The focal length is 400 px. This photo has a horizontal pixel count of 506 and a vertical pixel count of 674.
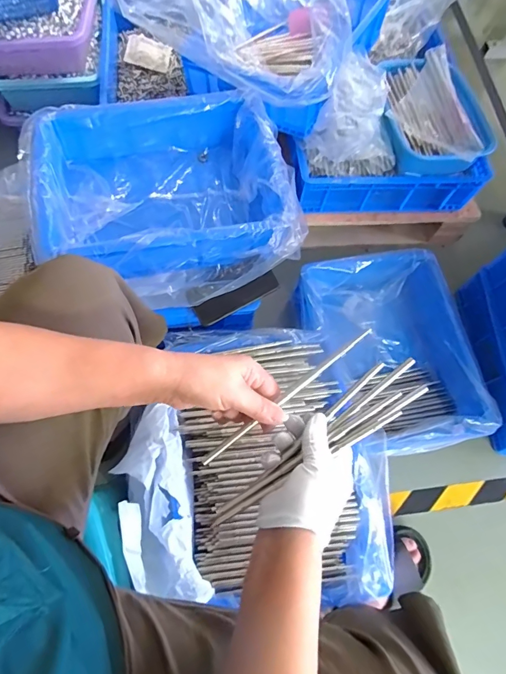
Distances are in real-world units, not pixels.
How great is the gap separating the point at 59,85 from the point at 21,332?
901mm

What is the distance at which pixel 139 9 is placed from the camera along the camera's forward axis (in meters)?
0.799

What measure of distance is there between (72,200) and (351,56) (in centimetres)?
60.2

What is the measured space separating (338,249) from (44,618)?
97.7 cm

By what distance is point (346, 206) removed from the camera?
96.6cm

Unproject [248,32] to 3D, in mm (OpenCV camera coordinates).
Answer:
(-14, -683, 909)

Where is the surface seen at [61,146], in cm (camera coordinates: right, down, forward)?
(-36.7, -36.4, 74.8)

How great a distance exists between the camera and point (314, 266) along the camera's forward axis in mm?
905

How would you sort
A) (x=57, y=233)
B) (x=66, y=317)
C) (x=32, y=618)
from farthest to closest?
(x=57, y=233) > (x=66, y=317) > (x=32, y=618)

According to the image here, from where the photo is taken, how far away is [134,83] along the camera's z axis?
1.019 metres

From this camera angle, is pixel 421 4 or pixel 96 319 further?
pixel 421 4

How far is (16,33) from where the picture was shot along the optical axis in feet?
2.821

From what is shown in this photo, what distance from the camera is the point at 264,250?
2.366 feet

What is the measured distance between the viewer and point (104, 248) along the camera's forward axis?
2.053ft

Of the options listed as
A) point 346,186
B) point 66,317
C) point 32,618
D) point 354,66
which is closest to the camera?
point 32,618

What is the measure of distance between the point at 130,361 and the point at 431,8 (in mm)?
1216

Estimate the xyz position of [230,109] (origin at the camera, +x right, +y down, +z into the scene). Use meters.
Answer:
(-0.045, -0.437, 0.775)

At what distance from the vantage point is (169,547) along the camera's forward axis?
55.3 cm

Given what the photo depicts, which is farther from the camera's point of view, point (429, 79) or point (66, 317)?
point (429, 79)

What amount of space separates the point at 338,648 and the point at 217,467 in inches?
11.59

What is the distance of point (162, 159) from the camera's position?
832mm

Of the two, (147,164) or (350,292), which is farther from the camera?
(350,292)

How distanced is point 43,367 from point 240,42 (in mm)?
886
